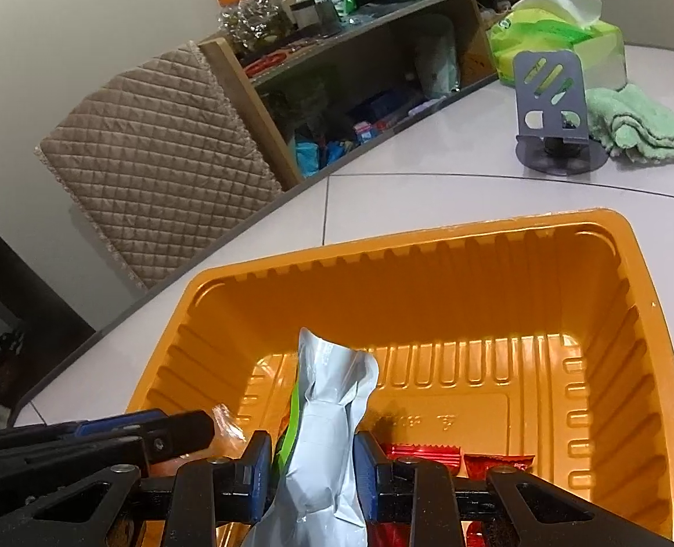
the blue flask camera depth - No blue flask in view.
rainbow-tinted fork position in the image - Not in frame.
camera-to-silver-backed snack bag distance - 13 centimeters.
